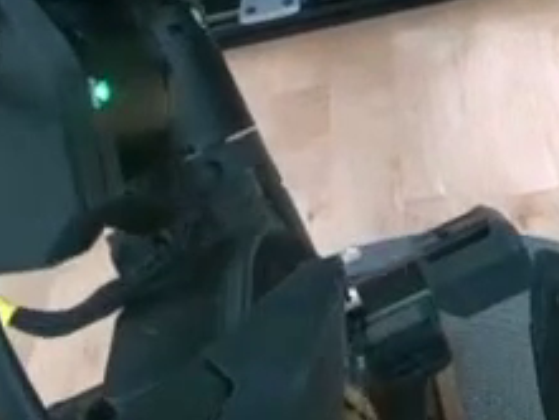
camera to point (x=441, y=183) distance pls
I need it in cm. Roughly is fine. 50cm
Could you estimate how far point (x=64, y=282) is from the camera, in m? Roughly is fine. 0.55m
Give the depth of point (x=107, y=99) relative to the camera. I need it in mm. 201mm
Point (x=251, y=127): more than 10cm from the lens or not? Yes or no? yes
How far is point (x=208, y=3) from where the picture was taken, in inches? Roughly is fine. 27in
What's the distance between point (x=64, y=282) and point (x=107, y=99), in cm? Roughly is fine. 37cm
